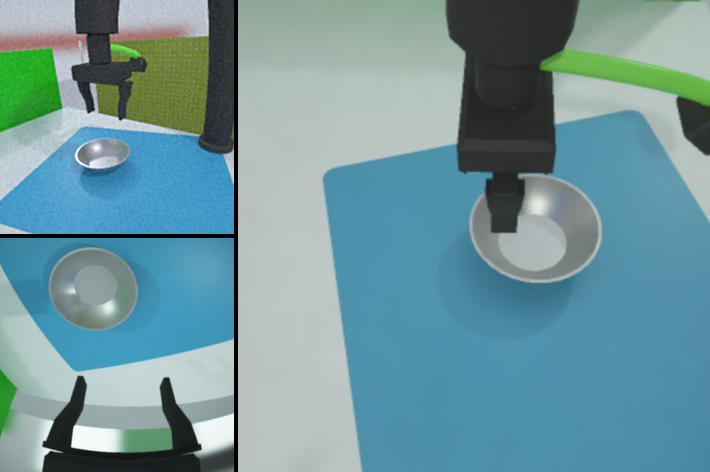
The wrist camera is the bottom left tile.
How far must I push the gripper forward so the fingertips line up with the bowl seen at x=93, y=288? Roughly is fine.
0.15 meters
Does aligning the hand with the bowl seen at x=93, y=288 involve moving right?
no
